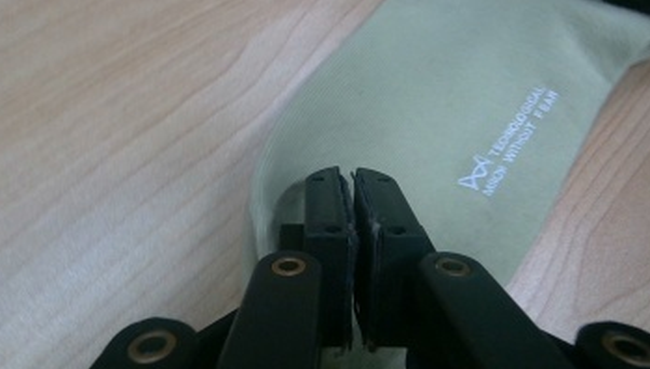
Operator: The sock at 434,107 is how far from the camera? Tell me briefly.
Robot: Depth: 120 millimetres.
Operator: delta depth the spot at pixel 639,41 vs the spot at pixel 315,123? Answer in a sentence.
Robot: My estimate is 30 millimetres.
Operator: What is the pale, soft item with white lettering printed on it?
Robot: It is a piece of greenish-grey fabric that looks like a sock or sleeve.
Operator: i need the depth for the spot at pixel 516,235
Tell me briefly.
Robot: Roughly 107 millimetres.
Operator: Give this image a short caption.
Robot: Gripper over printed fabric on wood
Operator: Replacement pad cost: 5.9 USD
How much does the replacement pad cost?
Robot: 5.9 USD
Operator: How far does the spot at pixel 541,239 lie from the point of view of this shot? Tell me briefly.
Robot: Around 120 millimetres.
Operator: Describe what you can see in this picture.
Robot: My black gripper, with its jaws nearly closed, is over a pale greenish-grey piece of fabric with white printing, lying on a light wood-grain surface.
